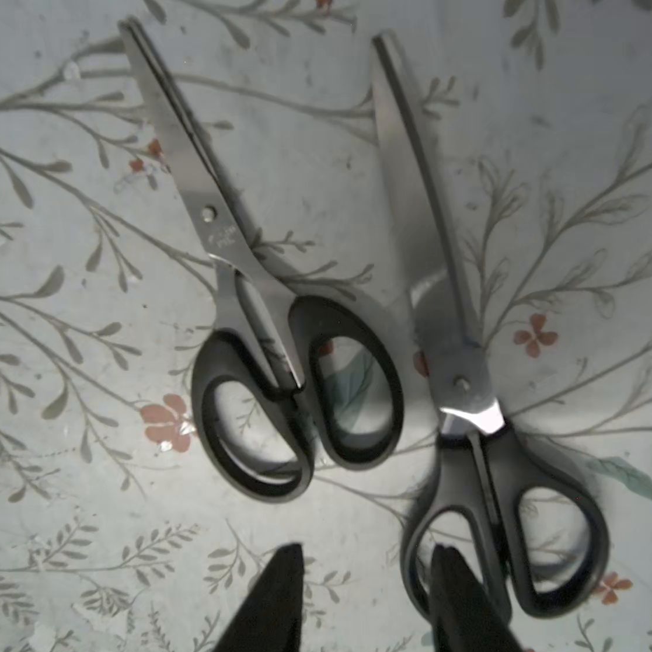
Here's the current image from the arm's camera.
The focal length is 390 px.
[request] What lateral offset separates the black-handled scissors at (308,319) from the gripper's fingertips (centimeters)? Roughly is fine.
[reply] 2 centimeters to the left.
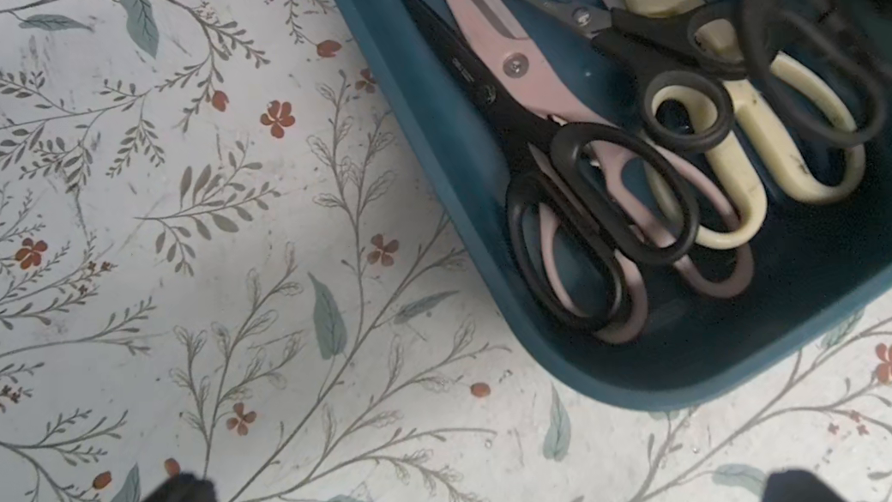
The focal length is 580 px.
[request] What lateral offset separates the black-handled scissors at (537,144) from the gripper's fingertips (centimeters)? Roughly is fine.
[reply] 2 centimeters to the right.
